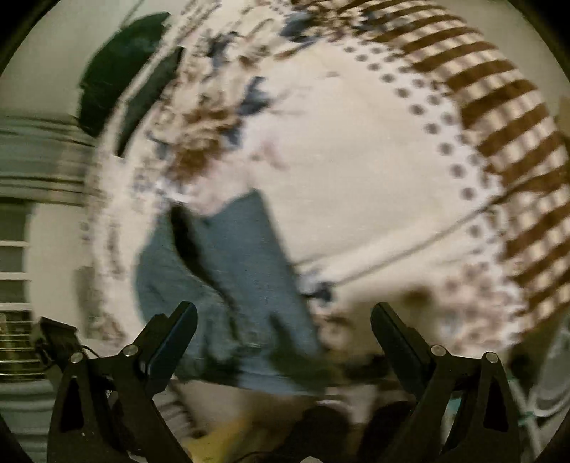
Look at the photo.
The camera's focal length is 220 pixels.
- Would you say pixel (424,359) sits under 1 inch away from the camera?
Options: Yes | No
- No
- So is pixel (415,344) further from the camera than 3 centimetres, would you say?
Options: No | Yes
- Yes
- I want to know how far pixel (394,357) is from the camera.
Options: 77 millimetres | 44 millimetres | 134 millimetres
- 77 millimetres
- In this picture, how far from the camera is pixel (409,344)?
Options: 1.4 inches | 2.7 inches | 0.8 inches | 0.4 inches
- 2.7 inches
